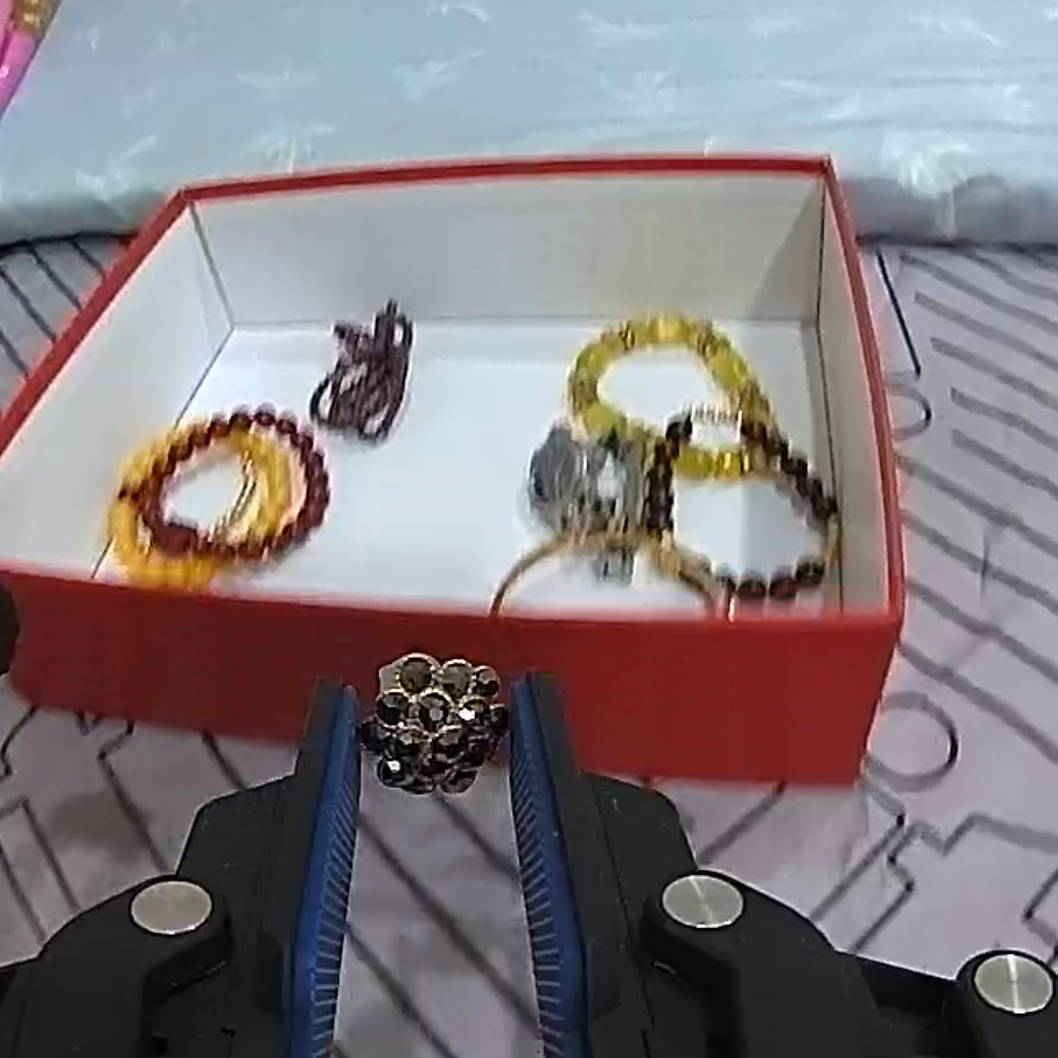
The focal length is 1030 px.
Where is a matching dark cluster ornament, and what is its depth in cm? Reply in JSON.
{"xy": [432, 725], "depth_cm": 12.0}
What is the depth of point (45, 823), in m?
0.245
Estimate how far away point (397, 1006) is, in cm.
19.9
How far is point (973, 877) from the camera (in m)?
0.191
